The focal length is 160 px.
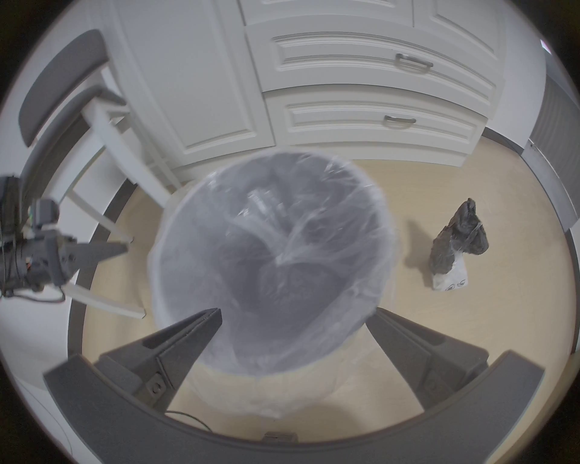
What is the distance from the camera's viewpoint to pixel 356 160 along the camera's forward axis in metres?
0.518

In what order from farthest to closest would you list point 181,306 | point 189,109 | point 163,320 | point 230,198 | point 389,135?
1. point 389,135
2. point 189,109
3. point 230,198
4. point 181,306
5. point 163,320

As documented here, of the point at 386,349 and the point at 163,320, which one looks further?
the point at 163,320

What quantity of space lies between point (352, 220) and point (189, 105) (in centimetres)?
55.3

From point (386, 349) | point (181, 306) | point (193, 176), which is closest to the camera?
point (386, 349)

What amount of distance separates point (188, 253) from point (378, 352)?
36.8 cm

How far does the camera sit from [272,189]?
20.3 centimetres

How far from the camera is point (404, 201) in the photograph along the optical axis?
400 millimetres

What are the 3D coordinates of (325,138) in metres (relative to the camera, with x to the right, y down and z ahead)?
(0.112, -0.299, 0.450)

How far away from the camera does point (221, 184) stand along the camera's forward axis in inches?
7.49

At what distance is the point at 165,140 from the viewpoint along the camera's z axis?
0.429m

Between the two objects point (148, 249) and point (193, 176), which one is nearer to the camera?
point (148, 249)

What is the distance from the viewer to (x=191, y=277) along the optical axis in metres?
0.154

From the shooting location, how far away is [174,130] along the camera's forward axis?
1.318ft

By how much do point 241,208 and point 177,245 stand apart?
9.7 centimetres

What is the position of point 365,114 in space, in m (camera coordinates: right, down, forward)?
(0.219, -0.344, 0.362)

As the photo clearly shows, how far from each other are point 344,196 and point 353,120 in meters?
0.403

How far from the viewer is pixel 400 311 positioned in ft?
0.870

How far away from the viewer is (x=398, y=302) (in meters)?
0.276

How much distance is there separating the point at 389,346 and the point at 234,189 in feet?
0.720

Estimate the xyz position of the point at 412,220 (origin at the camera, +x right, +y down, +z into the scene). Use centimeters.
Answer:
(33.8, -3.2, 36.4)

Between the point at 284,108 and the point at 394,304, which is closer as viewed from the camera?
the point at 394,304

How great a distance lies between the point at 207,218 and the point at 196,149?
47.4cm
